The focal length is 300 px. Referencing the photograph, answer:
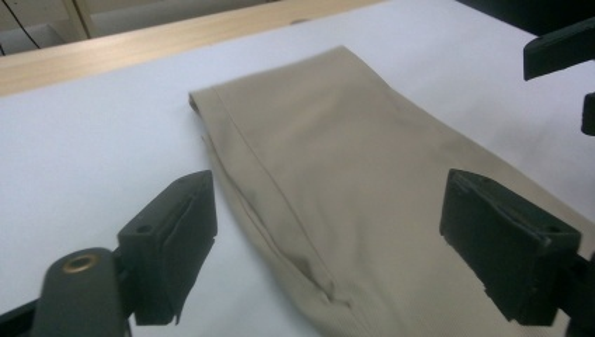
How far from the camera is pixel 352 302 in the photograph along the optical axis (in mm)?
150

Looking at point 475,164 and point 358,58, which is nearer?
point 475,164

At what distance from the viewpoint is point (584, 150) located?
25.8cm

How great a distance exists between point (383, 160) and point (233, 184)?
10.7 centimetres

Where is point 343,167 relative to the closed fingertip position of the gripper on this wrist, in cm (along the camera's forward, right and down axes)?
(9.6, 2.1, -0.7)

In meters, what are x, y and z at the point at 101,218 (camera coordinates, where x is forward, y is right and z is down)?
(0.163, -0.105, 0.027)

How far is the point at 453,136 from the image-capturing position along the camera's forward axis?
0.812 feet

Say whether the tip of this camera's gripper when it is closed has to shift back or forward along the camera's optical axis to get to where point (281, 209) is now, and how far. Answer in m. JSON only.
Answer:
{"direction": "forward", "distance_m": 0.067}

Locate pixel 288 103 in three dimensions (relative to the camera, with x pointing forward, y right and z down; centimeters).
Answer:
(24.6, -0.6, -5.2)

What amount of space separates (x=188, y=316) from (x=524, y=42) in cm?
50.3

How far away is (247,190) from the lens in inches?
7.30

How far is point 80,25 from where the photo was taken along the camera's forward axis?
3.753 ft

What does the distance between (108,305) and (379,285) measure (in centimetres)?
13.6

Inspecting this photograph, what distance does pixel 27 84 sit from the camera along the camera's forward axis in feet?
0.86

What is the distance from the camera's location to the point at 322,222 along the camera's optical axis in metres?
0.18

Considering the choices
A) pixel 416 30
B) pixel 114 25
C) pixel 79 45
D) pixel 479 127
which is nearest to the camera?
pixel 479 127

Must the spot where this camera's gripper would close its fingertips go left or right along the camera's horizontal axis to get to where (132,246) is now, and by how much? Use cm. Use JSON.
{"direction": "left", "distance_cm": 4.4}

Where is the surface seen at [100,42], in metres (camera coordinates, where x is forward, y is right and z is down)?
(0.316, -0.206, -0.131)

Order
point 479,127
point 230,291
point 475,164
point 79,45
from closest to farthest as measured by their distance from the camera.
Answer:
1. point 230,291
2. point 475,164
3. point 479,127
4. point 79,45

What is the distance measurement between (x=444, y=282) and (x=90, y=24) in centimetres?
146.7

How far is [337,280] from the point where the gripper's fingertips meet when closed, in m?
0.07

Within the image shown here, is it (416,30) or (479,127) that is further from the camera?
(416,30)

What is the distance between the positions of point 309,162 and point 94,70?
233 millimetres

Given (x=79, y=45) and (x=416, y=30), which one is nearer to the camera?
(x=79, y=45)

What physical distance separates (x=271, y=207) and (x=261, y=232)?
0.058 feet

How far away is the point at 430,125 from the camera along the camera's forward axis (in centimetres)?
25.3

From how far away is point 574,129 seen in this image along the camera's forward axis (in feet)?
0.91
